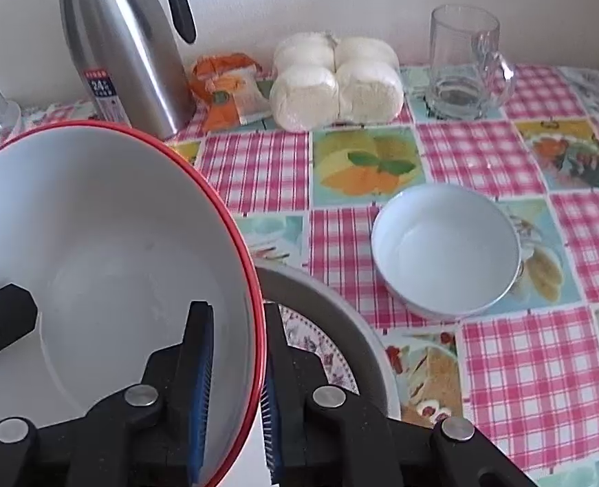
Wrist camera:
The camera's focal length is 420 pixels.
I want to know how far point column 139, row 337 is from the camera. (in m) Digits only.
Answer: 0.148
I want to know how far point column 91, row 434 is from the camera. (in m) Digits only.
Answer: 0.065
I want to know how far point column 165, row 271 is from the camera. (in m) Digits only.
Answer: 0.147
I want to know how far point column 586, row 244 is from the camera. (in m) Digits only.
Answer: 0.335
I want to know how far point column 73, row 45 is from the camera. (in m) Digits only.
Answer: 0.391
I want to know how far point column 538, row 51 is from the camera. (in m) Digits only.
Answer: 0.537
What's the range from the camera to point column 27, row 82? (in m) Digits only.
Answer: 0.594
